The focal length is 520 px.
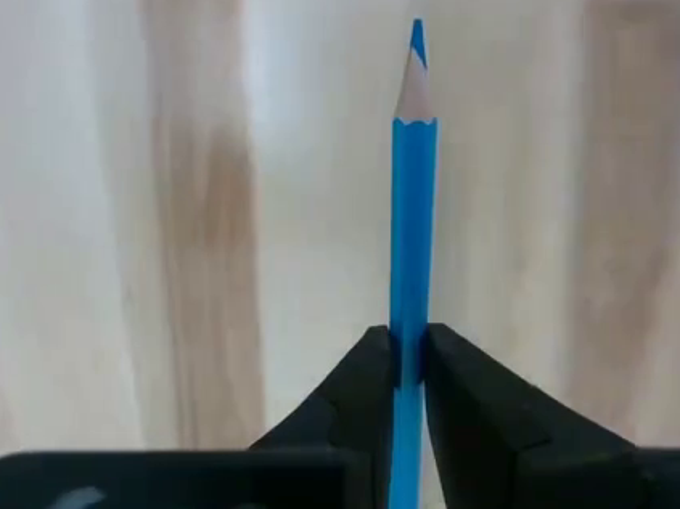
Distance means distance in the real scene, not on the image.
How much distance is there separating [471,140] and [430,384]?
0.276ft

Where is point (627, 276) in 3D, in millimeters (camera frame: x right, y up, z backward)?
(92, -7, -163)

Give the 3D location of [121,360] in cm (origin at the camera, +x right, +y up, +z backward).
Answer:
(-7.1, -3.5, -17.2)

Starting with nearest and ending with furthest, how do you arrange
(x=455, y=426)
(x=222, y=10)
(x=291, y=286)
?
(x=455, y=426), (x=222, y=10), (x=291, y=286)

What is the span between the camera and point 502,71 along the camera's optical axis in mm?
146

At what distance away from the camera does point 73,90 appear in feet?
0.486

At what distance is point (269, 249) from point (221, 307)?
25 mm

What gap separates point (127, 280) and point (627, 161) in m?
0.157

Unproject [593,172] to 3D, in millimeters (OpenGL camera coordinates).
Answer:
(76, 25, -154)

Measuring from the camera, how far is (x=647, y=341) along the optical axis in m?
0.170

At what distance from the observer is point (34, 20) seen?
0.143 m

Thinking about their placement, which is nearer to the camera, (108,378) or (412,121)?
(412,121)

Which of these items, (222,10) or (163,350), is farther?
(163,350)

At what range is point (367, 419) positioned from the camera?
66mm

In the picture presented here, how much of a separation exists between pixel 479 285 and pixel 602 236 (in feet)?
0.133

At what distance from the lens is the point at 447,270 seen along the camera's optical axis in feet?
0.534

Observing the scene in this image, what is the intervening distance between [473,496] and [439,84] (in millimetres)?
112

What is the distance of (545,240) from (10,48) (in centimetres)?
16.3

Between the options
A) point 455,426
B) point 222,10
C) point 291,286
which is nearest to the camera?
point 455,426

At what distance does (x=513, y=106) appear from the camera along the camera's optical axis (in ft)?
0.487

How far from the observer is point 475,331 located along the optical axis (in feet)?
0.555

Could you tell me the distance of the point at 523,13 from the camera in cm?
14.1

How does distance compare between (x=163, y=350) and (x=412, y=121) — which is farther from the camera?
(x=163, y=350)
